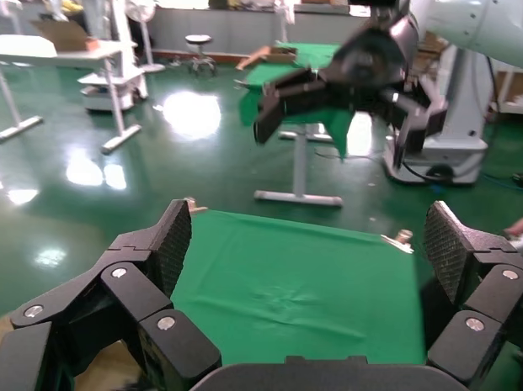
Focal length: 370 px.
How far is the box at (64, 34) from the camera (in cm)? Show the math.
Real size ~ 28.0 cm
Opposite edges: (64, 21), (64, 51)
Apparent size = 51 - 21 = 30 px
Distance from the camera = focal length * real size / apparent size = 370 * 28.0 / 30 = 345.3 cm
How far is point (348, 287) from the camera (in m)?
0.88
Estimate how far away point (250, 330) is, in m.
0.77
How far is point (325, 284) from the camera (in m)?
0.88
